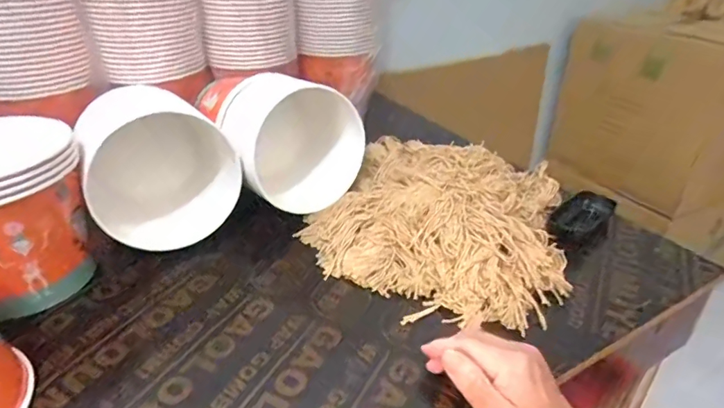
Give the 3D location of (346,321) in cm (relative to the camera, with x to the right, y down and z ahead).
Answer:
(-1.6, 12.0, 47.6)

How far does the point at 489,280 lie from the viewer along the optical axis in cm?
48.8

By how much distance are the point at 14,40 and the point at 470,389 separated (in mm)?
726

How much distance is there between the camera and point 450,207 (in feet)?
1.80

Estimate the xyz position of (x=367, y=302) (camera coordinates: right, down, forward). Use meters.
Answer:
(0.006, 0.106, 0.500)

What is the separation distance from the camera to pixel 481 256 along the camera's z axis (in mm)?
497

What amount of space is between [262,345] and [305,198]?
0.25m

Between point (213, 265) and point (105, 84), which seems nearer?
point (213, 265)

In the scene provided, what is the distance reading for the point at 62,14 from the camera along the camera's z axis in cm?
63.5

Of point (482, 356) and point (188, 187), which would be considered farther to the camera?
point (188, 187)

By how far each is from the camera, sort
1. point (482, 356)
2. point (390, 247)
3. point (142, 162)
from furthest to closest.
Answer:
1. point (142, 162)
2. point (390, 247)
3. point (482, 356)

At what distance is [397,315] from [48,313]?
0.36m

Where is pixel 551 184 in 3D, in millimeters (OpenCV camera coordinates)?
(255, -26, 628)

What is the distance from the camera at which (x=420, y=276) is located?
50.7cm

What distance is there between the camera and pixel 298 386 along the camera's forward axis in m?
0.40

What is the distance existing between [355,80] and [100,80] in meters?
0.42

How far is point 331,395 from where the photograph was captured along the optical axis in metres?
0.40

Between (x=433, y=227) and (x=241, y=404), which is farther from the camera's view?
(x=433, y=227)

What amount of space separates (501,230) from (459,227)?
0.05 metres

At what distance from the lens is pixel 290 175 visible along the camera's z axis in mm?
764

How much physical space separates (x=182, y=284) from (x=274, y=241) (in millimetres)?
117

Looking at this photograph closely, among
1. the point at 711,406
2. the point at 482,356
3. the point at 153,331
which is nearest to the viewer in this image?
the point at 482,356

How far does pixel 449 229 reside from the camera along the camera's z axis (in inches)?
20.77
